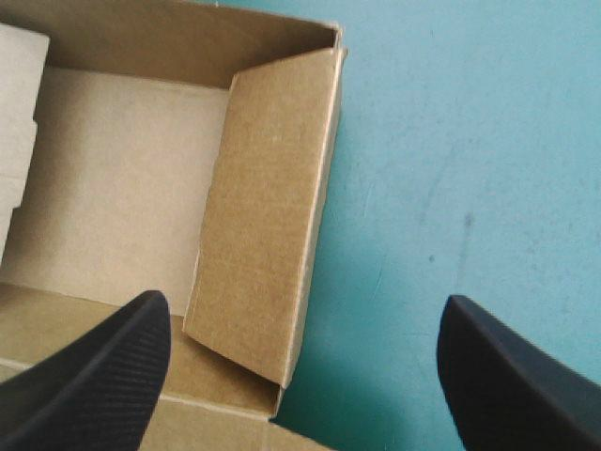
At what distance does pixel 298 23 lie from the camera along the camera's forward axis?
0.791 feet

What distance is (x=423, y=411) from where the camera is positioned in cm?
31.8

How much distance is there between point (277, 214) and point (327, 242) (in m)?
0.105

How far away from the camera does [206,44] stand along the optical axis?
28.4cm

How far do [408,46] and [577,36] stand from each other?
0.120 meters

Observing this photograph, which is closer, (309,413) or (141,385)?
(141,385)

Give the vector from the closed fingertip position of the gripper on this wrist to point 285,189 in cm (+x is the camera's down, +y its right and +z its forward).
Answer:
(-3.9, -0.9, 11.6)

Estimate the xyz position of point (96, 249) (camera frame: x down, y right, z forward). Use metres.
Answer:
(0.035, -0.153, 0.351)

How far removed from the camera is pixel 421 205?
1.097 ft

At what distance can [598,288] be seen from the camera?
317 millimetres

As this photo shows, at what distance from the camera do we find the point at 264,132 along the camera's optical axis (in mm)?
257

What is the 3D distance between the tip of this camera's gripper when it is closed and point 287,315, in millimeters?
103

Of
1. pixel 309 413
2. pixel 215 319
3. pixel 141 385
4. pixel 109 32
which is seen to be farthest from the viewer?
pixel 309 413

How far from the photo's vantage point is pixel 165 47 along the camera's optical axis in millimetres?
299

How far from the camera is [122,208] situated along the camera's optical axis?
35.3 cm

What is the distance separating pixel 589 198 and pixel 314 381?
0.230m

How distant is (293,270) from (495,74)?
8.85 inches

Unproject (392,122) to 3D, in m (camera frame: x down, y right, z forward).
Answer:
(-0.060, 0.069, 0.343)

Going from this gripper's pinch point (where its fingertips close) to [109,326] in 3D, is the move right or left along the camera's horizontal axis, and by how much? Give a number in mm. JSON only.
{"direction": "left", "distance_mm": 41}

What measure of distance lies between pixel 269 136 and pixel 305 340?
0.156 metres

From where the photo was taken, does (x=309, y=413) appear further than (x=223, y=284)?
Yes

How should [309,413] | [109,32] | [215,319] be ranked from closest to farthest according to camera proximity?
[215,319] → [109,32] → [309,413]

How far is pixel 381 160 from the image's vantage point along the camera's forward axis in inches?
13.42

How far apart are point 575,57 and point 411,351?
240mm

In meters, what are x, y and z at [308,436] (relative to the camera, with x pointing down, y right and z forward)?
(0.160, 0.006, 0.322)

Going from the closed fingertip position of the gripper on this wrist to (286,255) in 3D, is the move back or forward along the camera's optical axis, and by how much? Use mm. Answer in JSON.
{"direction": "forward", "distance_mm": 107}
